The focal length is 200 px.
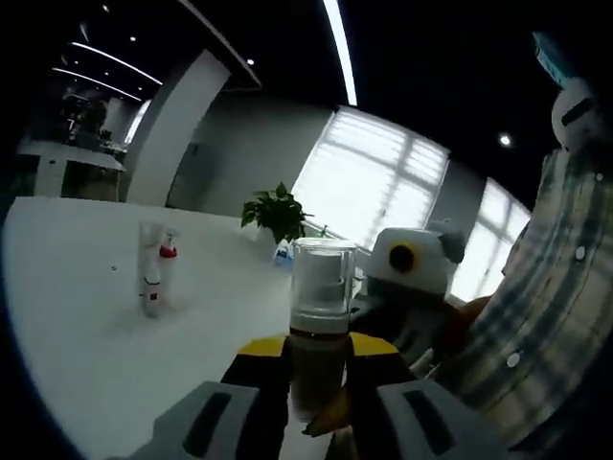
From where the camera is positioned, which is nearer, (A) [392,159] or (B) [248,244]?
(B) [248,244]

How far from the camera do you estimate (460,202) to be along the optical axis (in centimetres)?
214.8

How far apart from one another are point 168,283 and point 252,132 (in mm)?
2990

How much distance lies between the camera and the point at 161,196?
2.193 meters

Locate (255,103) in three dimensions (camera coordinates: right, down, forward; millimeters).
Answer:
(-987, -2284, 2633)

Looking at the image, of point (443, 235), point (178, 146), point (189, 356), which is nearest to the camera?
point (443, 235)

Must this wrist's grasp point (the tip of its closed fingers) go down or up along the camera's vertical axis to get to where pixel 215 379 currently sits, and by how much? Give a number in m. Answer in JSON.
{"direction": "down", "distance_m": 0.175}

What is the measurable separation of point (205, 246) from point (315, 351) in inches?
31.41

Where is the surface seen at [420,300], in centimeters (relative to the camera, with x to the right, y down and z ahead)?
(8.6, 4.7, 14.5)

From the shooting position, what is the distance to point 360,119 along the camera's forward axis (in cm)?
239.9

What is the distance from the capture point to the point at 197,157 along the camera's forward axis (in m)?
2.790

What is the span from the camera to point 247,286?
2.062 ft

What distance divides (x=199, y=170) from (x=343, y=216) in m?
2.434

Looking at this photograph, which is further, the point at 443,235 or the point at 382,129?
the point at 382,129

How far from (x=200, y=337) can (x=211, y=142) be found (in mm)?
3409

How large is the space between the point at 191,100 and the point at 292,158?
5.533 feet

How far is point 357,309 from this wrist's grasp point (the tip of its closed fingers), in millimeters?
59

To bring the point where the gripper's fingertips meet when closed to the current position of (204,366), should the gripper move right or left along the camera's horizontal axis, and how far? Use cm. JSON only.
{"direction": "left", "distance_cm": 18.8}

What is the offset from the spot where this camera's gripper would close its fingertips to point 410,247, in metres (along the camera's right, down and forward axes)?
(0.077, -0.046, 0.022)

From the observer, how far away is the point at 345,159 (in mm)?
2452

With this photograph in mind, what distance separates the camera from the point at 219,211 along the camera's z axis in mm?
2755

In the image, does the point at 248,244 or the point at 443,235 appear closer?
the point at 443,235

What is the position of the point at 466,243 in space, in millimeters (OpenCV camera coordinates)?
(2009, 17, 2141)

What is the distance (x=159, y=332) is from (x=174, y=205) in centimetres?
351.4

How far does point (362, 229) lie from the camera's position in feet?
7.964

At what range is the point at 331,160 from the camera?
2481mm

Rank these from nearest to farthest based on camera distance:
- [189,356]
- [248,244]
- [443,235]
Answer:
[443,235]
[189,356]
[248,244]
